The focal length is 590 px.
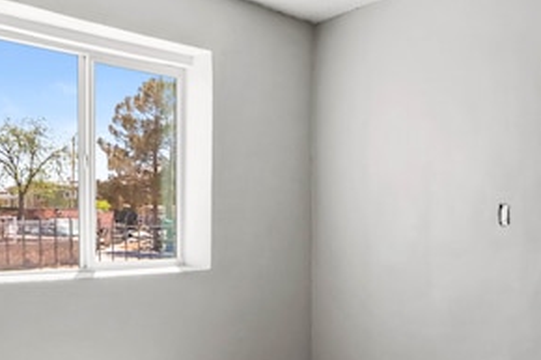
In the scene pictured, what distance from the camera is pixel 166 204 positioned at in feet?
10.7

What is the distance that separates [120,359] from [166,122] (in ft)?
4.17

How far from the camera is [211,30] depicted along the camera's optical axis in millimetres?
3236

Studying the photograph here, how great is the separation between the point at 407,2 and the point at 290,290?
68.4 inches

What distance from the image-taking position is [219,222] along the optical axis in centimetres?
321

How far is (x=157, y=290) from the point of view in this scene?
115 inches

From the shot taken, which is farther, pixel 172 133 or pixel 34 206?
pixel 172 133

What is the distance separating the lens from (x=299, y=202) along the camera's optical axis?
363 centimetres

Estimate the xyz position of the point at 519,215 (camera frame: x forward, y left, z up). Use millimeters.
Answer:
(2689, -1142, -167)

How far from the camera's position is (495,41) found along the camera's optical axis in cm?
283

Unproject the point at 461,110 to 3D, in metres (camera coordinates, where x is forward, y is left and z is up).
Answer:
(2.94, -0.94, 0.33)

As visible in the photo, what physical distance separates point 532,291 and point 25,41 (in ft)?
8.34

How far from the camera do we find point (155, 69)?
3.21 meters

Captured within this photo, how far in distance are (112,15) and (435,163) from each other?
172cm

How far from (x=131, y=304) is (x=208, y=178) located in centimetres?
79

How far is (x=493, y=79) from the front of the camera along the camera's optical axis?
2.83 meters

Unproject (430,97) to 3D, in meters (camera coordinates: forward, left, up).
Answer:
(3.09, -0.82, 0.41)

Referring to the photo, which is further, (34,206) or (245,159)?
(245,159)

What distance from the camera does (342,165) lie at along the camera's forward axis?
3.52 m

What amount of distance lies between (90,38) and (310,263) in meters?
1.79

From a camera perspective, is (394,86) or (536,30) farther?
(394,86)
